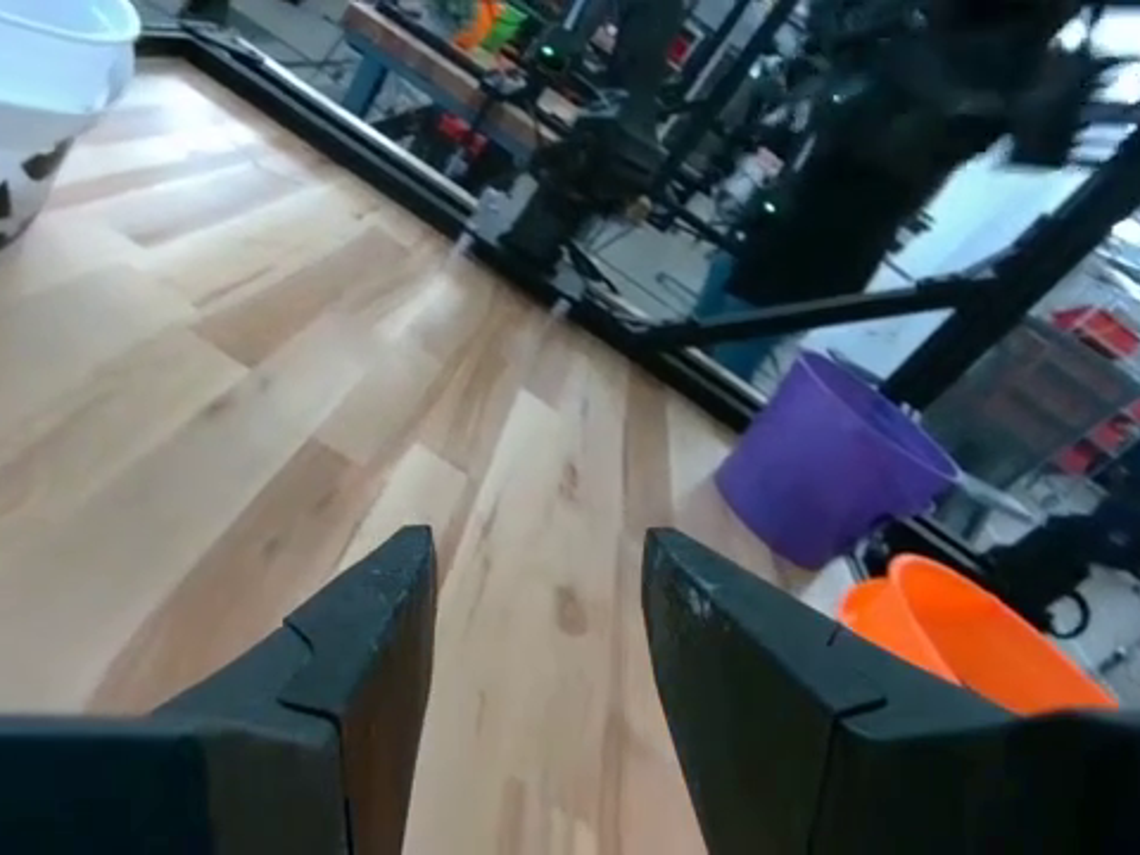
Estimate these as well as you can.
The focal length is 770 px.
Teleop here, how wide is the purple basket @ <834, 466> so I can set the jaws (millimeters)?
112 mm.

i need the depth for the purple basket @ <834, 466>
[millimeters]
534 mm.

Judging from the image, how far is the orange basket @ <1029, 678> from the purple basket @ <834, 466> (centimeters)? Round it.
20 cm.

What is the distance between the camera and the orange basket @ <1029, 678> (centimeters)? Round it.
35 cm.

